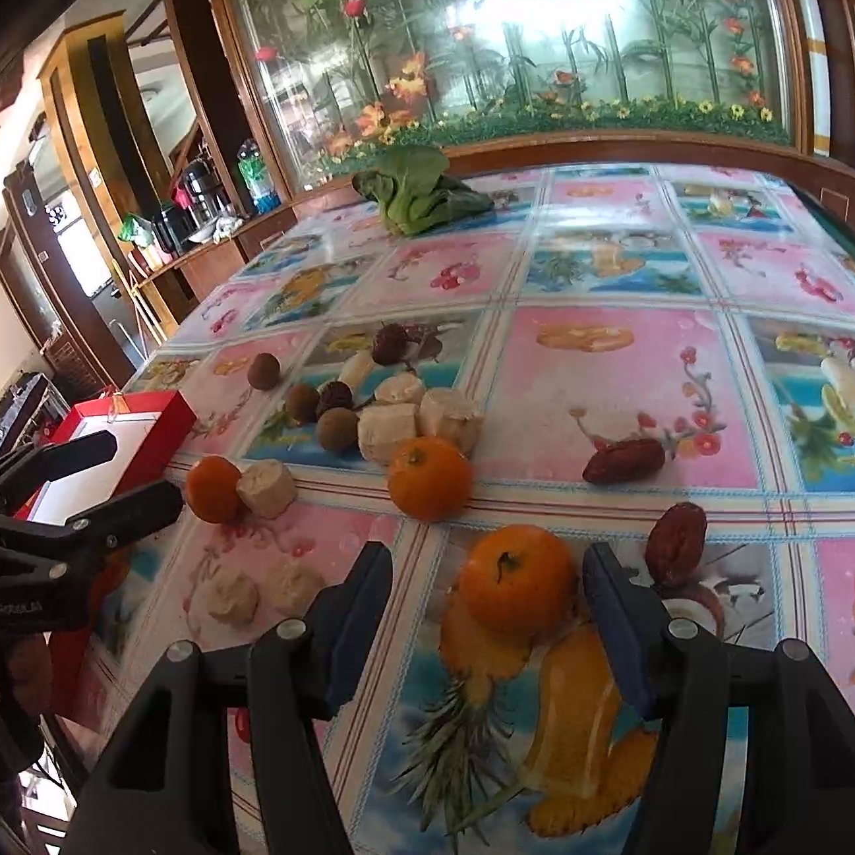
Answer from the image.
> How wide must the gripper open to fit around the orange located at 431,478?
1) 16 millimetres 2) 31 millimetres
2)
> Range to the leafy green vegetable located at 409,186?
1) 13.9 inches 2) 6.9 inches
1)
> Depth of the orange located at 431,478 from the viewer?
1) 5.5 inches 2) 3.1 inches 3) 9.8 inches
1)
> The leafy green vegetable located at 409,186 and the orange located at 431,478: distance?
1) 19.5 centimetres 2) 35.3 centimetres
2)
